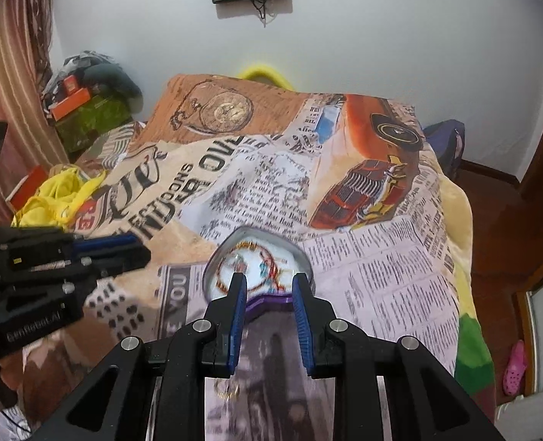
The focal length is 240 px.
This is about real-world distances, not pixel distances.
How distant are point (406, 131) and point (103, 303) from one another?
66.3 cm

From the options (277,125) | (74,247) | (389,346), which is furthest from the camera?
(277,125)

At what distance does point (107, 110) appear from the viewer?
46.99 inches

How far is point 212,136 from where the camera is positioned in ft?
1.613

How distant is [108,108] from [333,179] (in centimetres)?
163.6

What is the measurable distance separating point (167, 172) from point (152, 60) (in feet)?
4.534

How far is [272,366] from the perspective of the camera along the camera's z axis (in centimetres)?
16.5

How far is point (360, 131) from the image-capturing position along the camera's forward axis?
50.3 cm

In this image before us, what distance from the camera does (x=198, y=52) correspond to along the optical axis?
109.1 cm

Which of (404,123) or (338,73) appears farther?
(338,73)

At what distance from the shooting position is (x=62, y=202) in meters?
0.447

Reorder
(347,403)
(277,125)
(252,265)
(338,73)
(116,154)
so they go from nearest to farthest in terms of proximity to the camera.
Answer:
1. (347,403)
2. (252,265)
3. (277,125)
4. (116,154)
5. (338,73)

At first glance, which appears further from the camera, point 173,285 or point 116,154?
point 116,154

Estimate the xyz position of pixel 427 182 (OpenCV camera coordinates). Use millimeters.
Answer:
(264, -64, 333)

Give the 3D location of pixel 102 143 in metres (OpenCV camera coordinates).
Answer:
(-0.820, -0.381, 0.895)

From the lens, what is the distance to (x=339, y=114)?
57.0 cm

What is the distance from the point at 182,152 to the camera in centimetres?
35.8

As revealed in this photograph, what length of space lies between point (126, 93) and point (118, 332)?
1703 mm

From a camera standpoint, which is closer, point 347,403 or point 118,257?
point 347,403

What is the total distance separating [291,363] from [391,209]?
233mm

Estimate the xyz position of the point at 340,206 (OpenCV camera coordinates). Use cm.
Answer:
(9.0, -1.8, 29.8)

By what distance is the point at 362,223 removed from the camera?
10.90 inches

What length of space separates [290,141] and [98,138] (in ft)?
3.569
